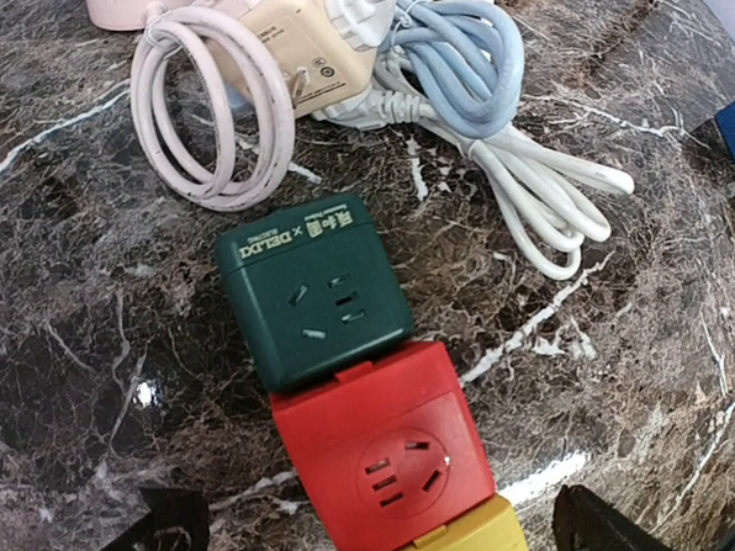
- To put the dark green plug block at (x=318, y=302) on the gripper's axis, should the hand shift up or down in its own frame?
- It's up in the gripper's frame.
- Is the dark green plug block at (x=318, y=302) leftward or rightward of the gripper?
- Left, that's it.
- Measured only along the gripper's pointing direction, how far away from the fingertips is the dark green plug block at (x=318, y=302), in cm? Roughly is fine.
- 6 cm ahead.
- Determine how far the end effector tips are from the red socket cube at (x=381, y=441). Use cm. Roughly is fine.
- The gap is 3 cm.
